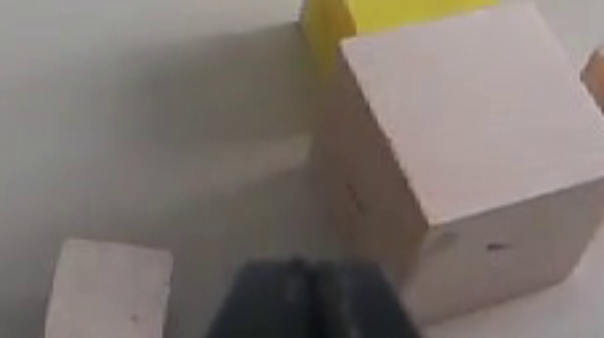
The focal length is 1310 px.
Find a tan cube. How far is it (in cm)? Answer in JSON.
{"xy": [469, 169], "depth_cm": 43.4}
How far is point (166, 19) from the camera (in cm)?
56.0
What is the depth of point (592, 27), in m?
0.591
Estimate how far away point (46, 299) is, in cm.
47.0
